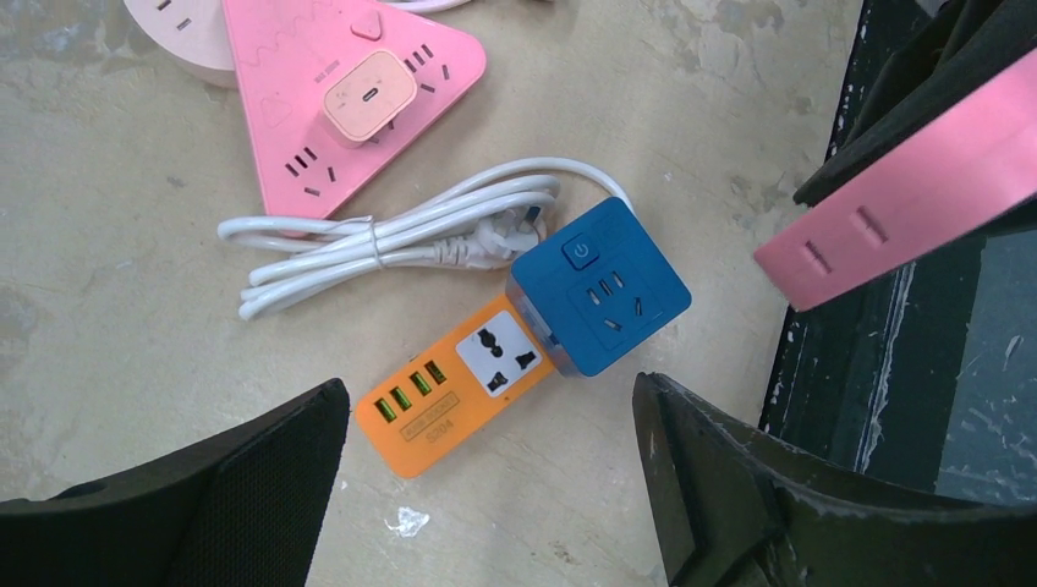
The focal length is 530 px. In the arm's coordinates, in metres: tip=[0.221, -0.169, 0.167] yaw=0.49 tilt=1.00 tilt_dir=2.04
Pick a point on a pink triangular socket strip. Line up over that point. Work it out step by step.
Pink triangular socket strip: at (955, 176)
Where the gripper would land: (497, 382)
Offset right in the picture ≈ 0.066 m
Offset up in the picture ≈ 0.030 m
Picture right, in the arm's axes = (cos(yaw), sin(yaw)) = (cos(0.49), sin(0.49)) = (0.882, 0.471)
Picture up, in the arm's axes = (-sin(yaw), cos(yaw)) = (-0.471, 0.882)
Move = offset right × picture right + offset up × picture up = 0.066 × (0.882, 0.471) + 0.030 × (-0.471, 0.882) = (0.044, 0.058) m
Target = tip + move = (0.221, -0.169) + (0.044, 0.058) = (0.265, -0.111) m
Distance to move = √(0.044² + 0.058²) = 0.073 m
Lined up to begin with (within 0.02 m)? 0.073 ≥ 0.02, so no
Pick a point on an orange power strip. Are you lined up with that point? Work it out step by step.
Orange power strip: at (481, 367)
Where the gripper would land: (497, 382)
Offset right in the picture ≈ -0.009 m
Offset up in the picture ≈ 0.007 m
Picture right, in the arm's axes = (cos(yaw), sin(yaw)) = (cos(0.49), sin(0.49)) = (0.882, 0.471)
Picture up, in the arm's axes = (-sin(yaw), cos(yaw)) = (-0.471, 0.882)
Move = offset right × picture right + offset up × picture up = -0.009 × (0.882, 0.471) + 0.007 × (-0.471, 0.882) = (-0.011, 0.002) m
Target = tip + move = (0.221, -0.169) + (-0.011, 0.002) = (0.210, -0.167) m
Distance to move = √((-0.011)² + 0.002²) = 0.011 m
Lined up (within 0.02 m)? 0.011 < 0.02, so yes
